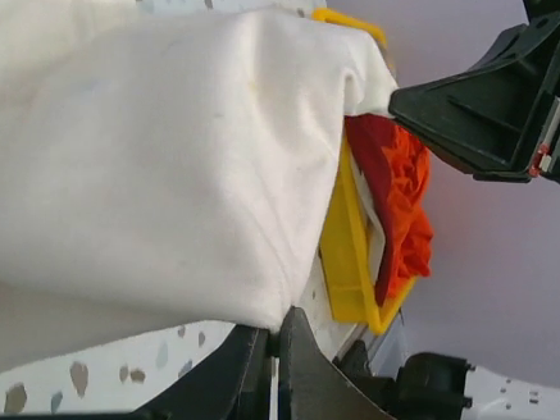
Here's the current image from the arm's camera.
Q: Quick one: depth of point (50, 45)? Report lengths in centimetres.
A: 25.0 centimetres
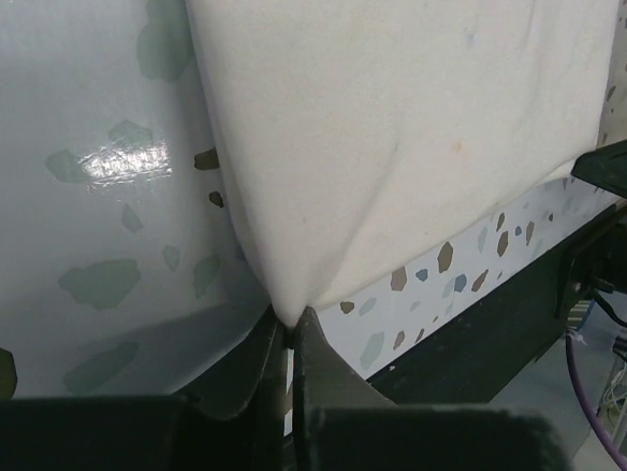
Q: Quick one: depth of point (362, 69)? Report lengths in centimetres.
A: 13.4 centimetres
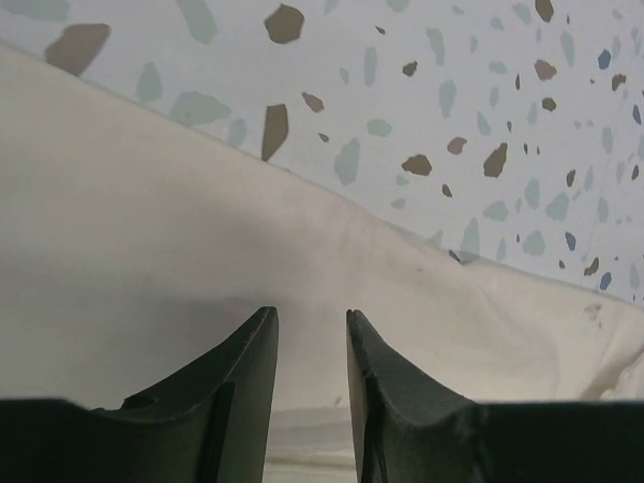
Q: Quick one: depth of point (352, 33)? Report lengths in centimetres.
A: 19.1 centimetres
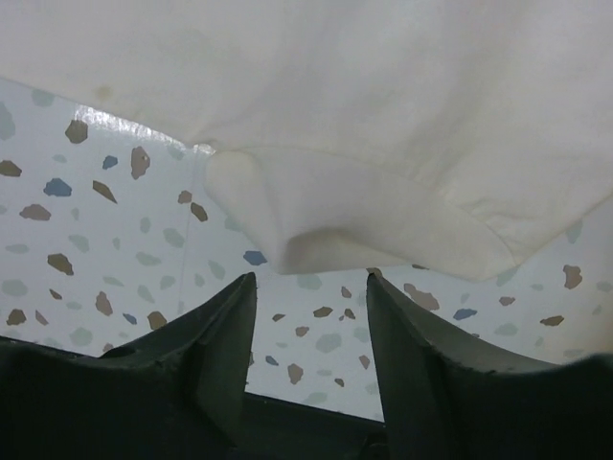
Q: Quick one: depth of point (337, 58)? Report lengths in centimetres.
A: 20.0 centimetres
